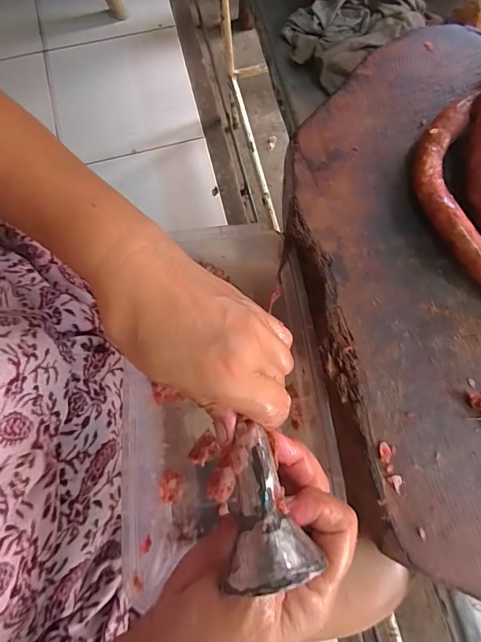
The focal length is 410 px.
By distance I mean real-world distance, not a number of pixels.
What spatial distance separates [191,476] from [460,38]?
455 millimetres

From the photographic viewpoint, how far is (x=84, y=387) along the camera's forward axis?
33.4cm

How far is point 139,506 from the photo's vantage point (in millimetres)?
366

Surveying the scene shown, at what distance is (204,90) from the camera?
1.062m

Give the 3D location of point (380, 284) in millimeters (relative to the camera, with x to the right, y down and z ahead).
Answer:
(104, -33, 289)

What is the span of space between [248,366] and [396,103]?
0.793ft

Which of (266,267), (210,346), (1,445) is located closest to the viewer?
(210,346)

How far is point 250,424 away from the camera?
25.3cm

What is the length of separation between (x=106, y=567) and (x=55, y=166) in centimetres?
29.1

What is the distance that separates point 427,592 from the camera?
110.5 cm

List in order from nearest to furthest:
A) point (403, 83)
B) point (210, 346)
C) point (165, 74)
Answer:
1. point (210, 346)
2. point (403, 83)
3. point (165, 74)

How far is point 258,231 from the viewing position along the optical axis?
33.2 centimetres

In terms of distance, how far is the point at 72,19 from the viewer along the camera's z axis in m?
1.088

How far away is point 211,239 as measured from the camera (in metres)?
0.340

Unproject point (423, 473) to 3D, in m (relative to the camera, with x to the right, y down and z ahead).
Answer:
(0.123, 0.090, 0.284)

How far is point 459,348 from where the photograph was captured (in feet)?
0.936

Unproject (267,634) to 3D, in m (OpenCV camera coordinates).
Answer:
(0.017, 0.141, 0.235)

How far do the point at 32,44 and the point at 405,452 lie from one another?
146.5cm

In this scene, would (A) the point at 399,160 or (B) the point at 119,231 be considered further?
(A) the point at 399,160

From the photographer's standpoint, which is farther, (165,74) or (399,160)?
(165,74)

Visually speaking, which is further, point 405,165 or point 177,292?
point 405,165

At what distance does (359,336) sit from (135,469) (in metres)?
0.211

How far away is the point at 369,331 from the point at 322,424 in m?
0.135
